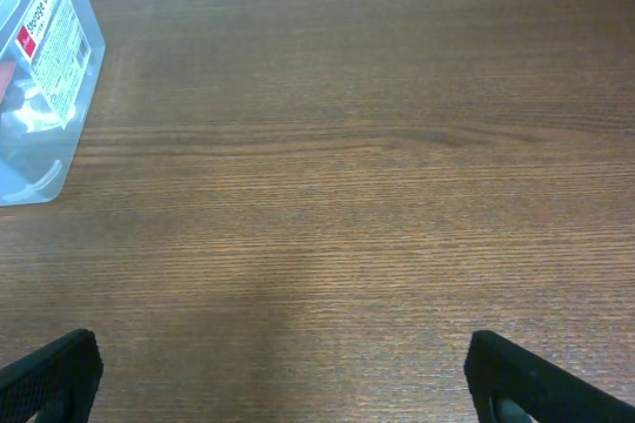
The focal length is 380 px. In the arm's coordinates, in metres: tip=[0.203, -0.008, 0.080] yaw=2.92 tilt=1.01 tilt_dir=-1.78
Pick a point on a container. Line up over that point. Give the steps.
Container: pixel (0, 94)
Spot straight below the gripper: (286, 400)
Offset right in the image: about -0.143 m
Offset up in the image: about 0.130 m
Image right, in the arm's axes = (cos(yaw), sin(yaw)) = (cos(2.92), sin(2.92)) = (-0.976, 0.220)
Image up, in the arm's axes = (-sin(yaw), cos(yaw)) = (-0.220, -0.976)
Move = offset right * image right + offset up * image up = -0.143 * (-0.976, 0.220) + 0.130 * (-0.220, -0.976) = (0.111, -0.158) m
Goal = tip + move = (0.203, -0.008) + (0.111, -0.158) = (0.314, -0.166) m
Length of the move = sqrt(0.111^2 + (-0.158)^2) = 0.193 m
Already lined up (within 0.02 m)? 0.193 >= 0.02, so no
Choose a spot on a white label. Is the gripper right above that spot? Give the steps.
White label: pixel (64, 54)
Spot straight below the gripper: (286, 400)
Offset right in the image: about -0.142 m
Offset up in the image: about 0.194 m
Image right, in the arm's axes = (cos(yaw), sin(yaw)) = (cos(2.92), sin(2.92)) = (-0.976, 0.220)
Image up, in the arm's axes = (-sin(yaw), cos(yaw)) = (-0.220, -0.976)
Move = offset right * image right + offset up * image up = -0.142 * (-0.976, 0.220) + 0.194 * (-0.220, -0.976) = (0.096, -0.221) m
Goal = tip + move = (0.203, -0.008) + (0.096, -0.221) = (0.299, -0.229) m
Length of the move = sqrt(0.096^2 + (-0.221)^2) = 0.241 m
Lined up (within 0.02 m)? 0.241 >= 0.02, so no
